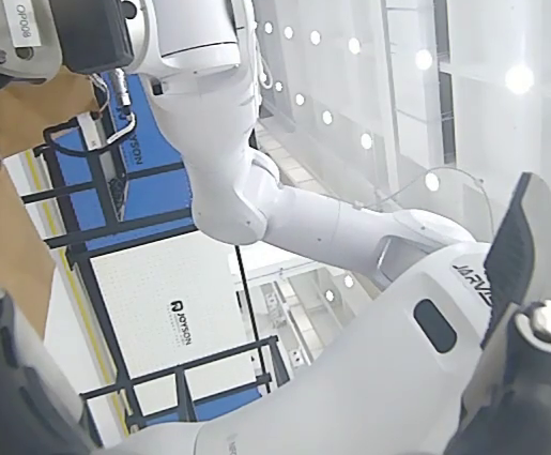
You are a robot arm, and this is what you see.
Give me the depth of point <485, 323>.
Around 44 cm.
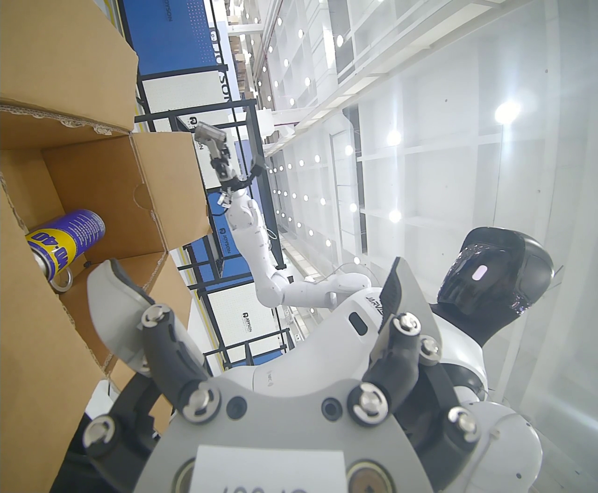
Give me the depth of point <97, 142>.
Around 36 cm.
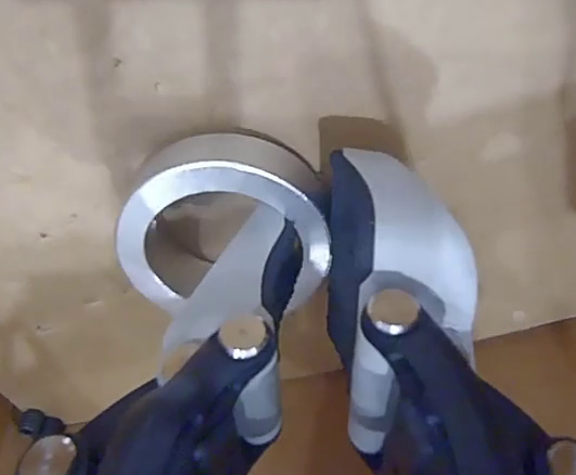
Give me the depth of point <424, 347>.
Around 8 cm.
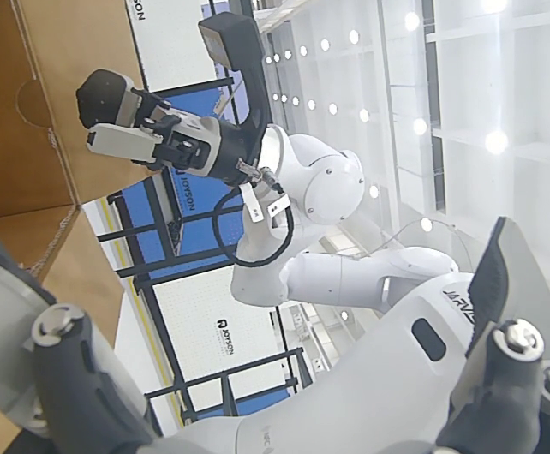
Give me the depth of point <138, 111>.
Around 38 cm.
